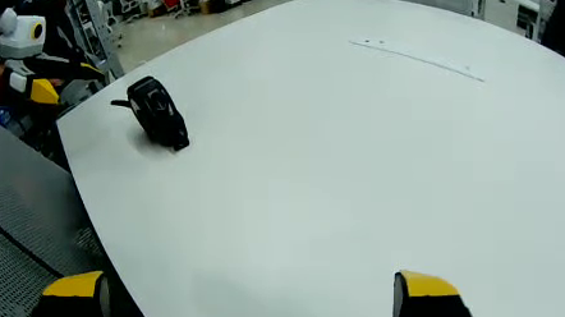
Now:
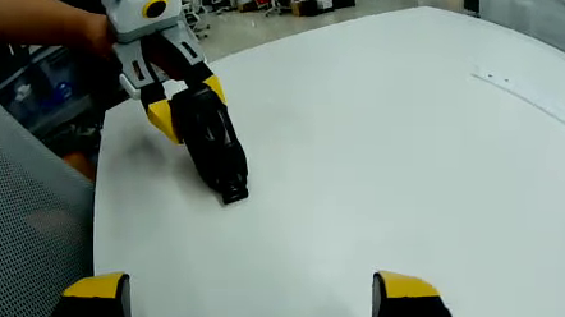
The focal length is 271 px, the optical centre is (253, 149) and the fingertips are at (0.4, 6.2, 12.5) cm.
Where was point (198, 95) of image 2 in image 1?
[148, 86]
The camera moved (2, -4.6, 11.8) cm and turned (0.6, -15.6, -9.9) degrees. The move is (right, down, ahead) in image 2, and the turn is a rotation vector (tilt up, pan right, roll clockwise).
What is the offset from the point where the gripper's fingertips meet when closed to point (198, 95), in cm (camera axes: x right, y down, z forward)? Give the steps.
In image 1: (148, 86)
Lens distortion: too large to triangulate
Estimated depth ~ 23.5 cm
Right of the camera ~ -4.9 cm
Down from the camera ~ -4.9 cm
From the fingertips = (right, down, depth) - fingertips = (-4.9, -4.9, 23.5) - (0.4, 6.2, 12.5) = (-5.3, -11.1, 11.0) cm
Is that point where the fingertips would close? no
